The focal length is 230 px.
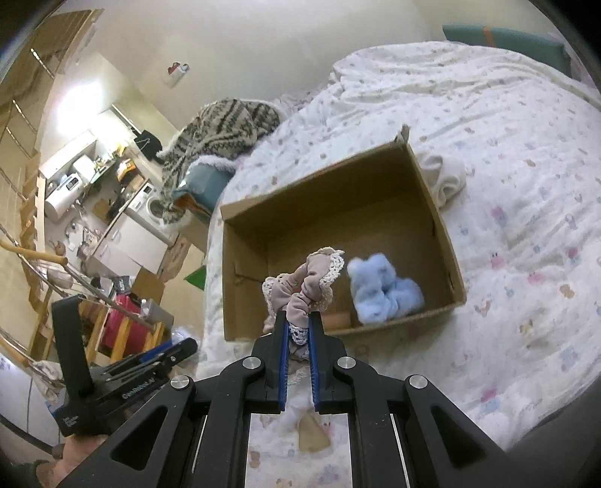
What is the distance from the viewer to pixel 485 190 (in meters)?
0.26

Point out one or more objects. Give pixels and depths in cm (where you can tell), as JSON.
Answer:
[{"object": "beige lace-edged scrunchie", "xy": [315, 277]}, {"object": "rolled white cloth", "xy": [444, 176], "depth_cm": 27.2}, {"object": "box", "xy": [338, 210], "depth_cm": 34.6}]

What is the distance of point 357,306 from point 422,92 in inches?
31.81

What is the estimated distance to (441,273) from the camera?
0.817ft

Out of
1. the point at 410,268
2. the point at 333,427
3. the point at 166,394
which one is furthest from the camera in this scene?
the point at 410,268

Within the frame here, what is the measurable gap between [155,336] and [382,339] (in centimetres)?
155.9

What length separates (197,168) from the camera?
0.66 metres

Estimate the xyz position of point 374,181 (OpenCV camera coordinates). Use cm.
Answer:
(10.0, -10.5, 28.3)

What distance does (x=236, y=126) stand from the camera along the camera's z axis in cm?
83.6

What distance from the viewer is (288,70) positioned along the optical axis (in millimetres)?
1222

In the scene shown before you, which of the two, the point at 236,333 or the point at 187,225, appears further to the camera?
the point at 187,225

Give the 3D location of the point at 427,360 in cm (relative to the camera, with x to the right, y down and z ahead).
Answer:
(14.1, 11.0, 20.7)

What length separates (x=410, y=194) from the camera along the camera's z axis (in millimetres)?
301

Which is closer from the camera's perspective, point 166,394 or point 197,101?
point 166,394

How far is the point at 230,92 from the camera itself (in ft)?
4.34

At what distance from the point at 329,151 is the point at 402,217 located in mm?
424

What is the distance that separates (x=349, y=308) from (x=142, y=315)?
1.71m

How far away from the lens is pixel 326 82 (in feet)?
3.97
